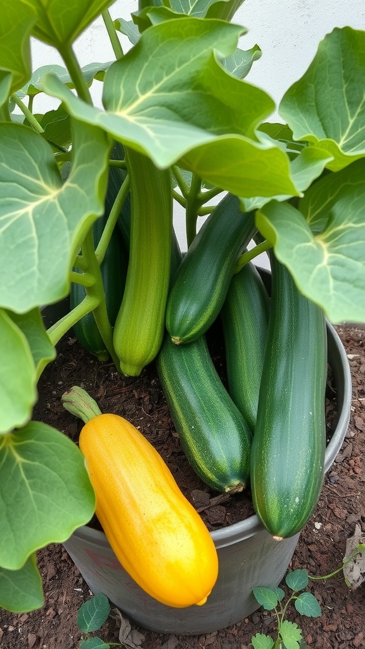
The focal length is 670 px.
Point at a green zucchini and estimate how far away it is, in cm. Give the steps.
Pixel: (289, 410)
Endpoints: (286, 268), (286, 537)
Span in the image = 537 − 268 = 269 px
True span ≈ 27.1 cm
Depth = focal length × true span / span in the image = 670 × 27.1 / 269 = 67.5 cm
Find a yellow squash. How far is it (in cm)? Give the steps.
Pixel: (147, 514)
Endpoints: (94, 416), (197, 603)
Span in the image = √((197 − 94)² + (603 − 416)²) = 213 px
True span ≈ 20.2 cm
Depth = focal length × true span / span in the image = 670 × 20.2 / 213 = 63.5 cm
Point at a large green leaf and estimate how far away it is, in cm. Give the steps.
Pixel: (186, 107)
Endpoints: (50, 76), (295, 191)
Span in the image = √((295 − 50)² + (191 − 76)²) = 271 px
True span ≈ 22.0 cm
Depth = focal length × true span / span in the image = 670 × 22.0 / 271 = 54.4 cm
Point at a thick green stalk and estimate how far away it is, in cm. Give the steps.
Pixel: (98, 294)
Endpoints: (90, 227), (116, 366)
Span in the image = √((116 − 90)² + (366 − 227)²) = 141 px
True span ≈ 14.7 cm
Depth = focal length × true span / span in the image = 670 × 14.7 / 141 = 69.9 cm
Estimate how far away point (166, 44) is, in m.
0.556
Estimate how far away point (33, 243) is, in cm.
52.6
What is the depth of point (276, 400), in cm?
68.7
